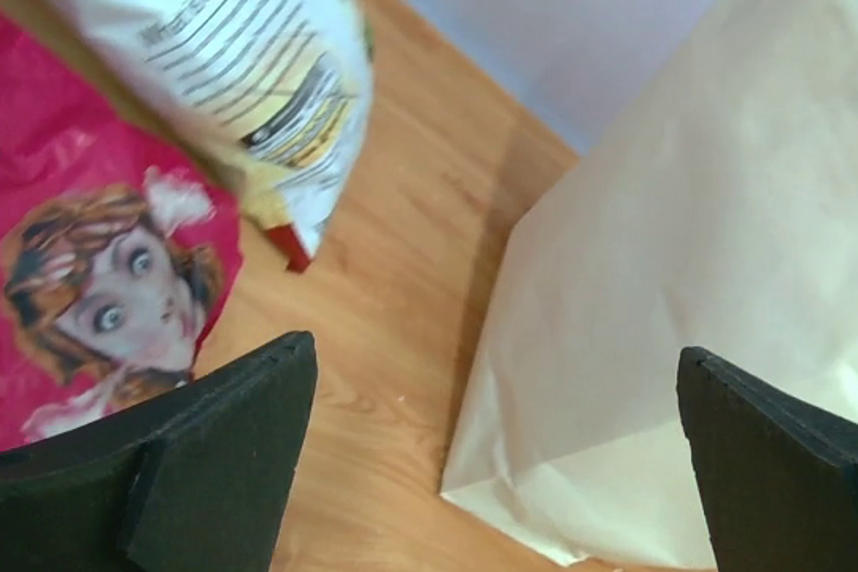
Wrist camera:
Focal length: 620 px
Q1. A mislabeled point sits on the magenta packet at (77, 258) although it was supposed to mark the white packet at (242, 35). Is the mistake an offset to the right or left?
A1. left

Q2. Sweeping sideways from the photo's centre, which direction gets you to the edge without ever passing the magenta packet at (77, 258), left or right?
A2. right

